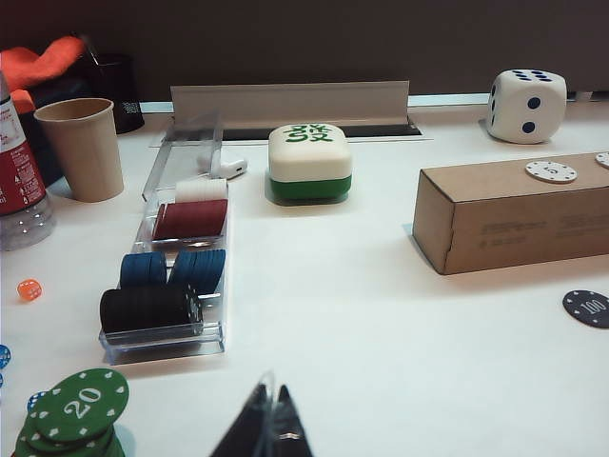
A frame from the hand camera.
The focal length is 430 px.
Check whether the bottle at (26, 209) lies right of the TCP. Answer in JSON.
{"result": false}
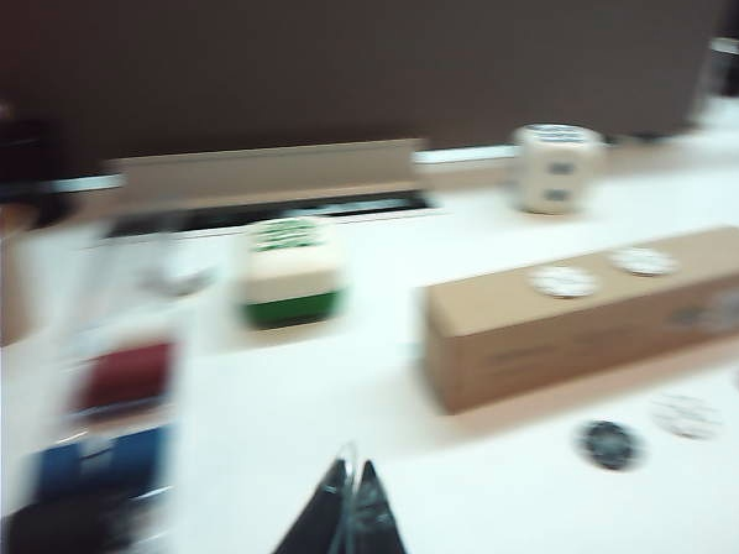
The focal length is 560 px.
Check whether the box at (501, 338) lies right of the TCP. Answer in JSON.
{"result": true}
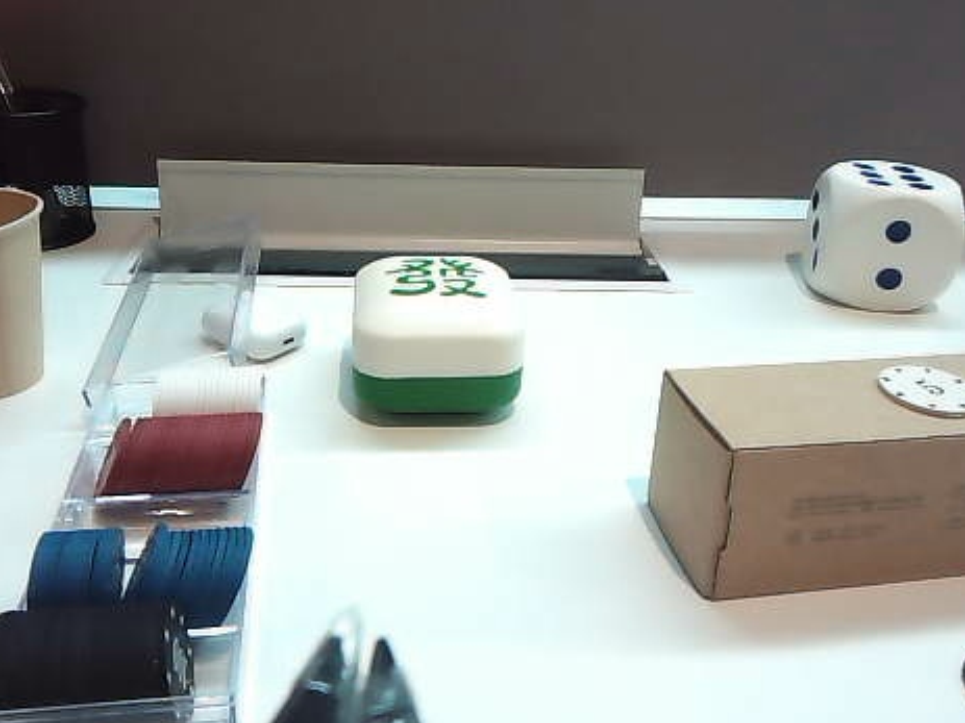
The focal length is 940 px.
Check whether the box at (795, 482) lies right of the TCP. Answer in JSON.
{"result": true}
